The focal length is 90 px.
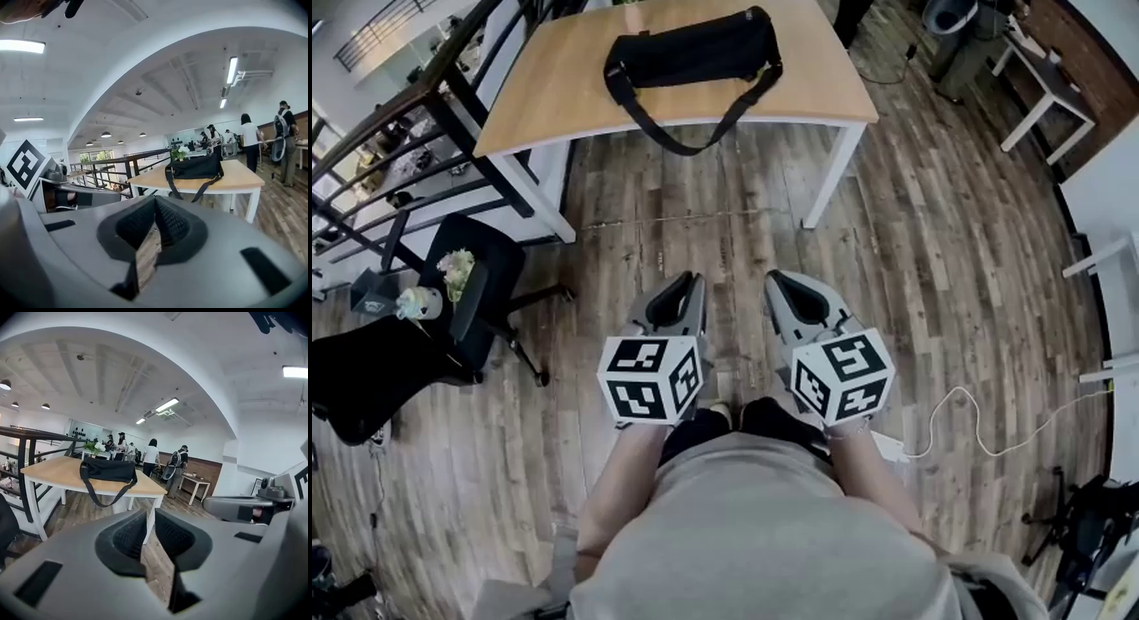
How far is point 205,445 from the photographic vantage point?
9.872 feet

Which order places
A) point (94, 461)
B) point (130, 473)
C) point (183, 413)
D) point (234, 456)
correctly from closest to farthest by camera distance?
point (94, 461)
point (130, 473)
point (234, 456)
point (183, 413)

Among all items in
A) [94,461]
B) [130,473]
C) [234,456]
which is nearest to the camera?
[94,461]

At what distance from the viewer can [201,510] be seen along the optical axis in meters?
2.23

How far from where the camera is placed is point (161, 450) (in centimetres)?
514.7

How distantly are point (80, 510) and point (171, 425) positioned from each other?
199.13 inches

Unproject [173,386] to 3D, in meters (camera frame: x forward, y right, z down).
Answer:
(2.340, 0.637, -2.584)

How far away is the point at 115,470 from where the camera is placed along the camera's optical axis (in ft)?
2.37

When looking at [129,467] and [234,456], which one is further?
[234,456]

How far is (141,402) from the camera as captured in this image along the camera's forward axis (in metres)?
3.81

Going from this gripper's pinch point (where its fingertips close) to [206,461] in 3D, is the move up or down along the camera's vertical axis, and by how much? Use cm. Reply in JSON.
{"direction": "up", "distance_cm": 20.5}

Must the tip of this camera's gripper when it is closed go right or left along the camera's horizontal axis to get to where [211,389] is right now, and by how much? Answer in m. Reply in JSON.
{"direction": "right", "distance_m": 0.910}

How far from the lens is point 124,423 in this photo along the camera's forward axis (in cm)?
549.5

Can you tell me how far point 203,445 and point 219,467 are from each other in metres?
0.97

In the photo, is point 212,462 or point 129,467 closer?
point 129,467

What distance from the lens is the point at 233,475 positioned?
1990 mm

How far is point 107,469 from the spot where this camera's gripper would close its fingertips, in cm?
69.4

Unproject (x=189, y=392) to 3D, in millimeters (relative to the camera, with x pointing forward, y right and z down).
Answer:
(2239, 1106, -2270)

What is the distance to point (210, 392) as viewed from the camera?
3.403 ft

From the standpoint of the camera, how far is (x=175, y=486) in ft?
8.35

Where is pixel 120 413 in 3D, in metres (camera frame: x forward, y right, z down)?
(5.223, -2.170, -3.421)

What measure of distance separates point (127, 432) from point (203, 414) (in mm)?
4670

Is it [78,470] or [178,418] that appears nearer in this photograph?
[78,470]

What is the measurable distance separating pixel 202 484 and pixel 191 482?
1.600ft

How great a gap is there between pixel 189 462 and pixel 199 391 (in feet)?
8.22

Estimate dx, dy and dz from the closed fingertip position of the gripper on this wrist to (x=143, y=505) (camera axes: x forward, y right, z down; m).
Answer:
(1.661, -0.217, 0.762)

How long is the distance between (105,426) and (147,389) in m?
3.77
